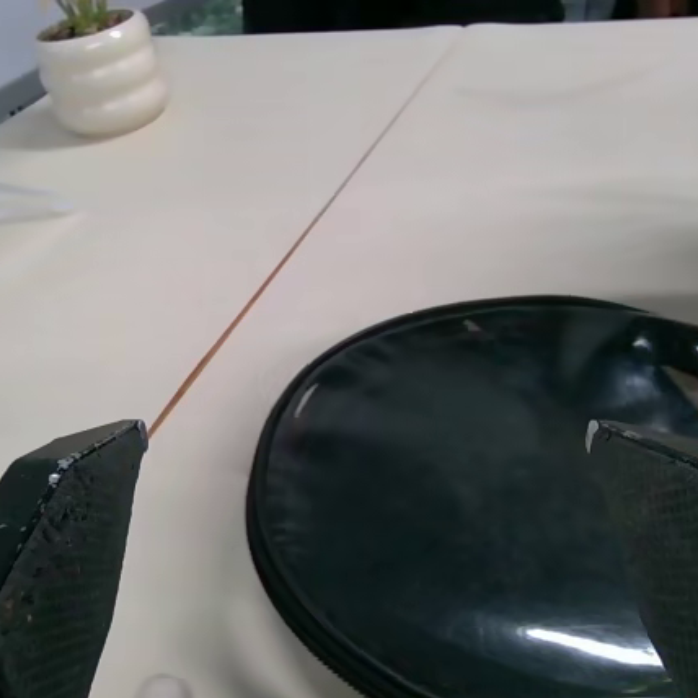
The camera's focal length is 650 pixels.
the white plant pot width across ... 87mm
